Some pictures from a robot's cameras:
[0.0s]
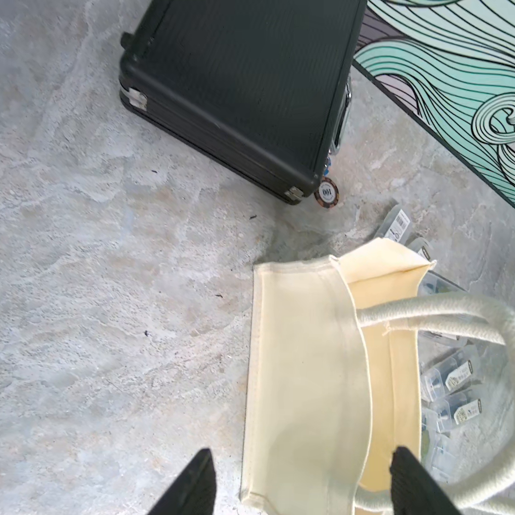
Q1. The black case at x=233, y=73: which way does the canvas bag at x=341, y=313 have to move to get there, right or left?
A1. Left.

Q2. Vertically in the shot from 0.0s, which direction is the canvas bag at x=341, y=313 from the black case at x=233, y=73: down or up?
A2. Down.

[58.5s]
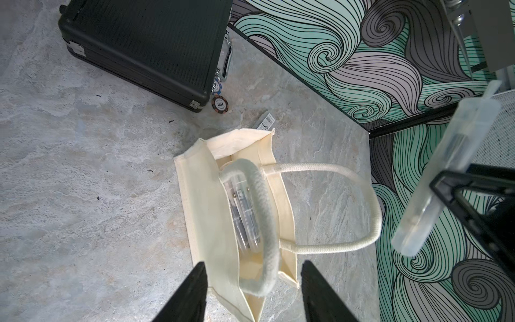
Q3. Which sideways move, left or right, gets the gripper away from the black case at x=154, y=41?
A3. Right.

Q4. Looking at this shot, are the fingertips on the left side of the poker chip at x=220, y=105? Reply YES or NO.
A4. NO.

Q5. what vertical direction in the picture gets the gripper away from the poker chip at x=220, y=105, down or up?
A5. Down.

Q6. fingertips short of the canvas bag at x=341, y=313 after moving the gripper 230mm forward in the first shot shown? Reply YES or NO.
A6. NO.

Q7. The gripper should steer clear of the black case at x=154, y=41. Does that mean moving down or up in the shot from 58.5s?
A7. Down.

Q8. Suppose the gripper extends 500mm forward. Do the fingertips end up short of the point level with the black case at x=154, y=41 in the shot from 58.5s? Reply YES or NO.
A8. NO.

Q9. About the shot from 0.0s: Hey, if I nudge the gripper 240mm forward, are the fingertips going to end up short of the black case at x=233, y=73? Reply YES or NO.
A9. YES.

